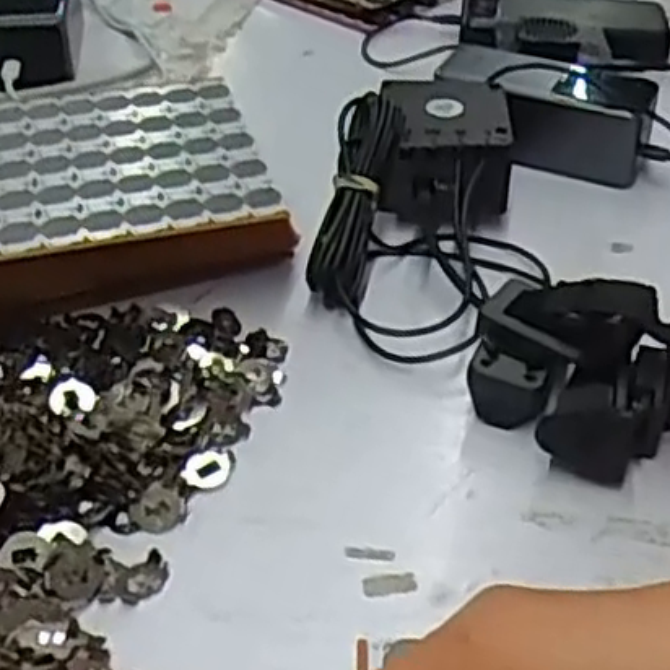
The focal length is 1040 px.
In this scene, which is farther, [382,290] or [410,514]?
[382,290]

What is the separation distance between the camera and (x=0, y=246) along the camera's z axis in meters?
0.453

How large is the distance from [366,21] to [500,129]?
30.0cm

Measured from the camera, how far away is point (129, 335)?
1.586 ft

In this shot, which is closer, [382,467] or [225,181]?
[382,467]

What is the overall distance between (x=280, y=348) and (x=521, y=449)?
0.124 metres

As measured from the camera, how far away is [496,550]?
400 mm

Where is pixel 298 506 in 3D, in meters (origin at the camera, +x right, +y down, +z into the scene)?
(-0.014, 0.068, 0.422)

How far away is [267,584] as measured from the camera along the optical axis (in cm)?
39.0

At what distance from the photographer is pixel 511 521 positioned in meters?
0.411

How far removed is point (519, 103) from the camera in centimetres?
59.6

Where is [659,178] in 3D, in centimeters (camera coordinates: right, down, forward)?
(19.3, -9.3, 60.0)

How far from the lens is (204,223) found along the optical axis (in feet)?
1.540

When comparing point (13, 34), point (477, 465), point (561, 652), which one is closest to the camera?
point (561, 652)

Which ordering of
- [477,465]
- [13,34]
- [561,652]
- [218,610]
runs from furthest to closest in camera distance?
[13,34], [477,465], [218,610], [561,652]

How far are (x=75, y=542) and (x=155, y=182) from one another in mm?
181

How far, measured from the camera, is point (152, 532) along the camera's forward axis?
40.8cm

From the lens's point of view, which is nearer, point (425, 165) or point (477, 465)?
point (477, 465)

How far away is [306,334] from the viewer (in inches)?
19.65

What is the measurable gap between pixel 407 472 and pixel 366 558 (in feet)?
0.166

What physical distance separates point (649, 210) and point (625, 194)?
0.018m

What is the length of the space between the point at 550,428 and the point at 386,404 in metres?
0.085

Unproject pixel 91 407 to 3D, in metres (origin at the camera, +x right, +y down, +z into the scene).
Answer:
(-0.098, 0.029, 0.431)
